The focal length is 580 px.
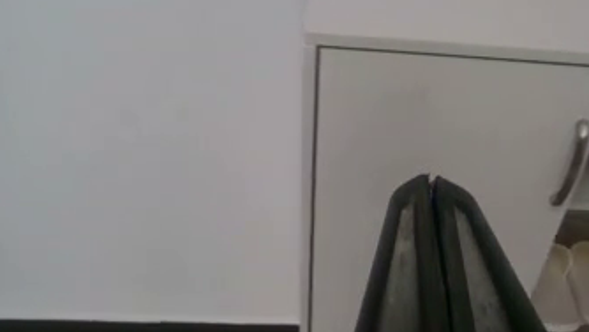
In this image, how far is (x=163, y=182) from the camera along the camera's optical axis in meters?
0.902

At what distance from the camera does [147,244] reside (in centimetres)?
98.0

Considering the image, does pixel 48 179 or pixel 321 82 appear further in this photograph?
pixel 48 179

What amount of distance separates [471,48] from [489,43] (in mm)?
16

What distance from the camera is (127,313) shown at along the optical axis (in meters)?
1.088

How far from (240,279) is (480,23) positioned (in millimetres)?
682

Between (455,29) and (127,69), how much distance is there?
0.477 m

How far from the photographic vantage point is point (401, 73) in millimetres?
455

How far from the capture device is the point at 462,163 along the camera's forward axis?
1.661ft

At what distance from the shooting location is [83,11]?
2.485 ft

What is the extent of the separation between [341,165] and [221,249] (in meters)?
0.519

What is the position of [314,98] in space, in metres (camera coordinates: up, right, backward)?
(0.053, 0.017, -0.464)

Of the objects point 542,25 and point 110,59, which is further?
point 110,59

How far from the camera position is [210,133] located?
84.4 centimetres

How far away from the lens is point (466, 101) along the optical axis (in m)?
0.470

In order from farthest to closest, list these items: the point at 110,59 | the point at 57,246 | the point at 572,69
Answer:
the point at 57,246 > the point at 110,59 > the point at 572,69

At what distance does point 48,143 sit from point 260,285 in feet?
1.314

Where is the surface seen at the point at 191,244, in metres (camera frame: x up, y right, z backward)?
(-0.131, -0.167, -0.976)

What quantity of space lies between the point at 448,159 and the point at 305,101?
140mm

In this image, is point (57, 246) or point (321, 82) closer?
point (321, 82)

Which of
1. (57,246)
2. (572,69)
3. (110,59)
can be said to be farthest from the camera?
(57,246)

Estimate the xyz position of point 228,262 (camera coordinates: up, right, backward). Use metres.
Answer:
(-0.164, -0.110, -0.997)

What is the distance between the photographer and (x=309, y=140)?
48.3 cm
